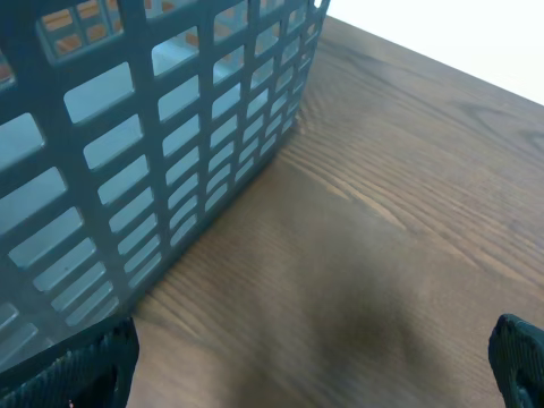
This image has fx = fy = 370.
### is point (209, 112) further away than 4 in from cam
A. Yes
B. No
A

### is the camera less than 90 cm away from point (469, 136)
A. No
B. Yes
B

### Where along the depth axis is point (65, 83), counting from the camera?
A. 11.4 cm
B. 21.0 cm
A

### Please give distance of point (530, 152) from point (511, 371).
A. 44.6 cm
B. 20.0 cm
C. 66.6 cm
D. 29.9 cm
A

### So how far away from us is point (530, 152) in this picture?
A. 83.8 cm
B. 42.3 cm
B

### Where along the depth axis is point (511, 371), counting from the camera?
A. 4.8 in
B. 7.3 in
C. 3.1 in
C

